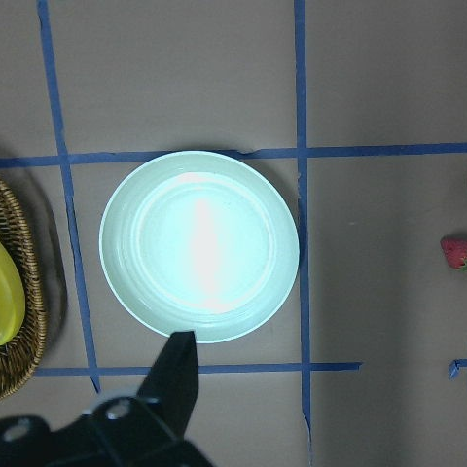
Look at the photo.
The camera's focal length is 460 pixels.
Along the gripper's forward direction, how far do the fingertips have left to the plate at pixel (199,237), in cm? About 30.2 cm along the axis.
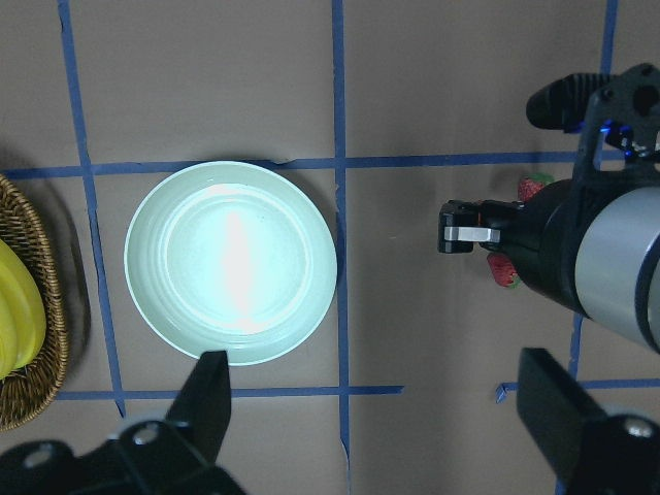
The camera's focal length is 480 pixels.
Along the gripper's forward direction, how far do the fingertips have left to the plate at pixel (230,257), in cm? About 30.1 cm along the axis.
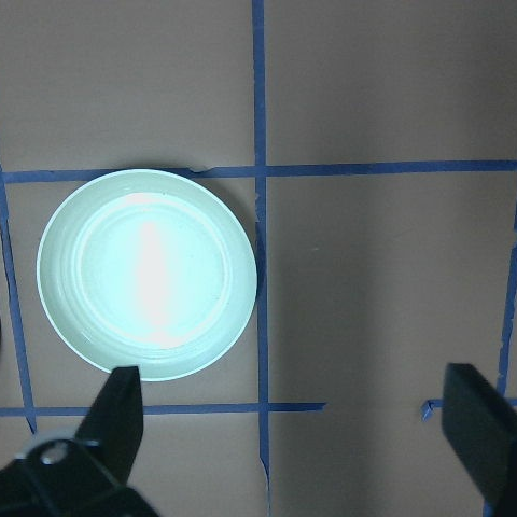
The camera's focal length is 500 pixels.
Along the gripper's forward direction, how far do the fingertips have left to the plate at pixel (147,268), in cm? About 30.5 cm along the axis.
